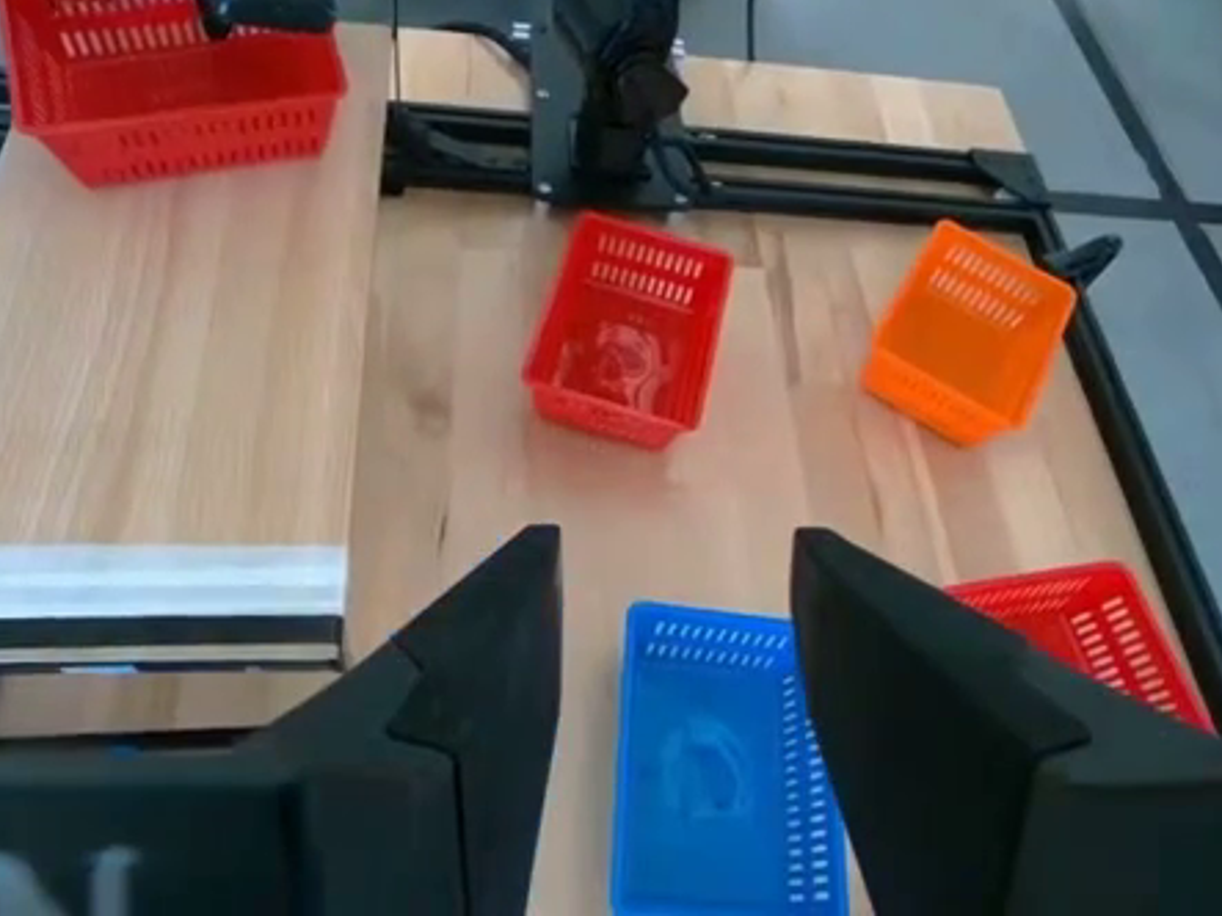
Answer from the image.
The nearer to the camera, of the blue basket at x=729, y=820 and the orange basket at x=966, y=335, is the blue basket.
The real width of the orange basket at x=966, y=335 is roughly five inches.
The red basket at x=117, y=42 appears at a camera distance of nineteen inches.
